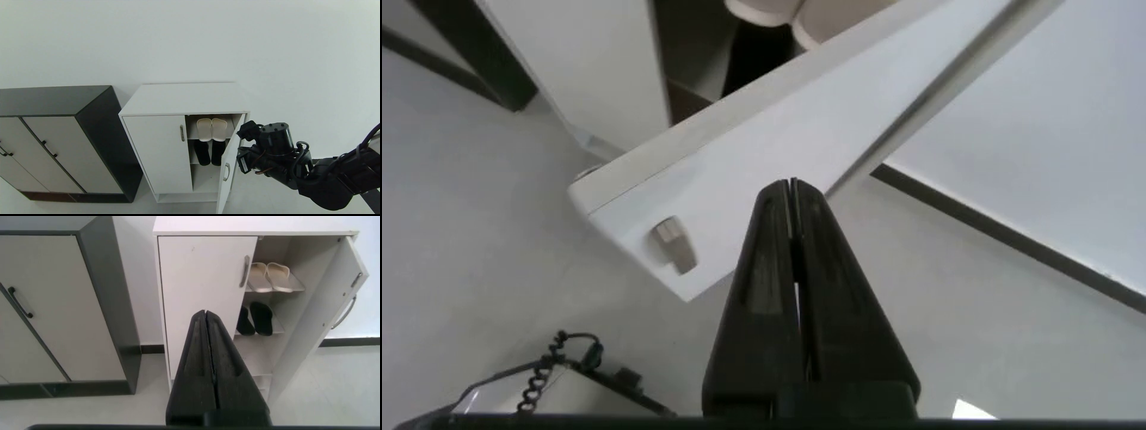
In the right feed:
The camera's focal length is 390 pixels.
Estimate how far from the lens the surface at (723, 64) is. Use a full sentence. Looking through the camera, the surface at (723, 64) is about 68.1 cm away.
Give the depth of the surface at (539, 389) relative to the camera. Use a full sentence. The surface at (539, 389) lies at roughly 79.4 cm from the camera.
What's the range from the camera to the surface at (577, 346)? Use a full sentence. In this image, the depth of the surface at (577, 346) is roughly 98.9 cm.
